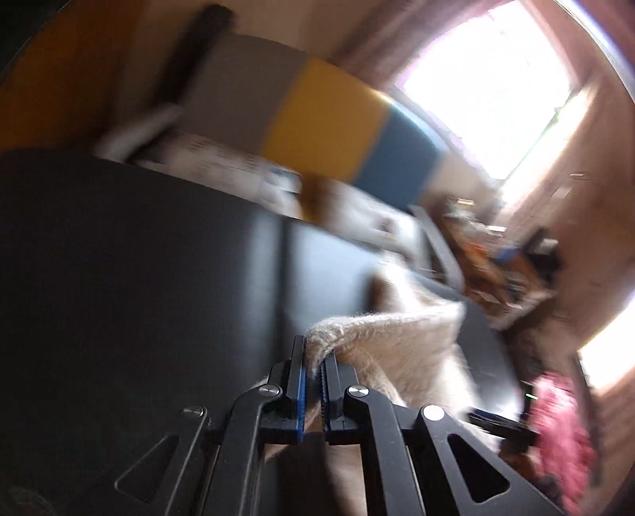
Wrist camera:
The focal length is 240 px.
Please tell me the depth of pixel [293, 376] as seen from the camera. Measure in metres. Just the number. 0.089
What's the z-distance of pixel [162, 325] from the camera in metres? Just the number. 0.257
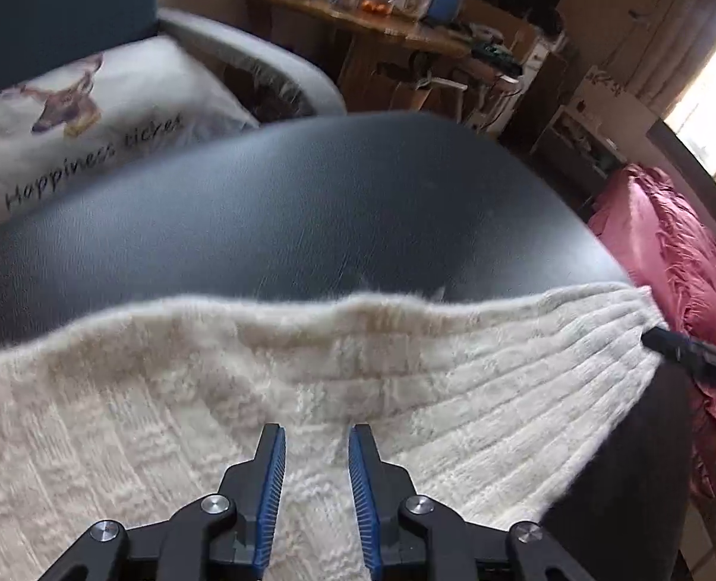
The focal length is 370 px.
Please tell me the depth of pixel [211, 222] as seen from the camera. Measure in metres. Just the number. 0.204
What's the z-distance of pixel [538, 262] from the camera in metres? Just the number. 0.306
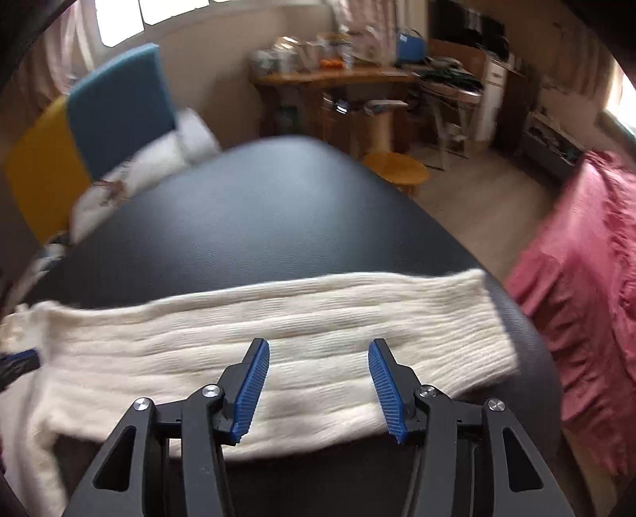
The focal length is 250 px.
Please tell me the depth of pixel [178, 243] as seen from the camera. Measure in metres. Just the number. 0.220
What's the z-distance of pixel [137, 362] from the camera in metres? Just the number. 0.151
